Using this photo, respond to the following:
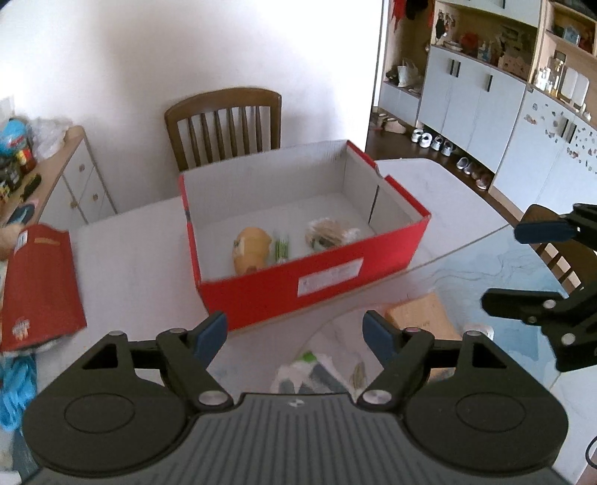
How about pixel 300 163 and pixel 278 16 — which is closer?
pixel 300 163

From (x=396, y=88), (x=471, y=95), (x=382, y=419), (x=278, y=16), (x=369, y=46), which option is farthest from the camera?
(x=396, y=88)

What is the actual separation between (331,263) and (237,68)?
949 mm

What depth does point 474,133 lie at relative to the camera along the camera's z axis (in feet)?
5.765

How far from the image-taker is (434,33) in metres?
1.655

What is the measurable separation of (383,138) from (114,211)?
2.287 m

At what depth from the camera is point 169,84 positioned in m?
0.826

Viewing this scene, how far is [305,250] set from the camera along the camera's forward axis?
0.414 m

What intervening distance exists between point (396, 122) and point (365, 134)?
141.6 centimetres

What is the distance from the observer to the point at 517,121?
1.341 m

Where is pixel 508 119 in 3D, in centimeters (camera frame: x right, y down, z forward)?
(154.0, -92.3, 140.5)

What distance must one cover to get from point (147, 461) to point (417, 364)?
7.5cm

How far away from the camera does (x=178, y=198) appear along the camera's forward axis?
50.3 centimetres

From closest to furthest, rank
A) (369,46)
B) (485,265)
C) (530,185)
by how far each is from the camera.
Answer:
(485,265)
(369,46)
(530,185)

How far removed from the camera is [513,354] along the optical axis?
28.4cm

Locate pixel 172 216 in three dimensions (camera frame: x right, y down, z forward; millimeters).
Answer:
(-218, -56, 466)

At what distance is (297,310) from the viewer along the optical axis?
0.345 m

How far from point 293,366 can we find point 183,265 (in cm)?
23.2

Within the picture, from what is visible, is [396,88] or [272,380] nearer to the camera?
[272,380]

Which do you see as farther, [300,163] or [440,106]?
[440,106]

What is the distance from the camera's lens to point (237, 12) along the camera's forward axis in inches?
28.11

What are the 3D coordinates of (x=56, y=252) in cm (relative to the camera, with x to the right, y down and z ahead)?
(-41.1, 0.6, 35.4)

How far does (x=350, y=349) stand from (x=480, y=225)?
1.227 ft
